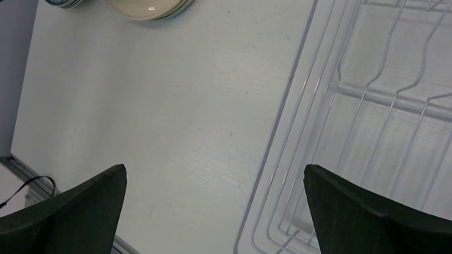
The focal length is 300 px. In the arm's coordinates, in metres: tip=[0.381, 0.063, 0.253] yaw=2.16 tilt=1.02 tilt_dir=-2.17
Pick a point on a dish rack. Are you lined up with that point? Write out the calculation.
Dish rack: pixel (367, 111)
Going straight down, the gripper lands at: (324, 156)
Gap right in the image ~ 0.050 m
Gap up in the image ~ 0.052 m
Image right, in the arm's axes = (cos(yaw), sin(yaw)) = (cos(2.16), sin(2.16)) = (-0.556, 0.831)
Image up, in the arm's axes = (-sin(yaw), cos(yaw)) = (-0.831, -0.556)
Move = gap right * image right + gap up * image up = 0.050 * (-0.556, 0.831) + 0.052 * (-0.831, -0.556) = (-0.071, 0.013) m
New position = tip + move = (0.381, 0.063) + (-0.071, 0.013) = (0.310, 0.076) m
Distance to move = sqrt((-0.071)**2 + 0.013**2) = 0.072 m
Lined up (within 0.02 m)? 0.072 >= 0.02, so no
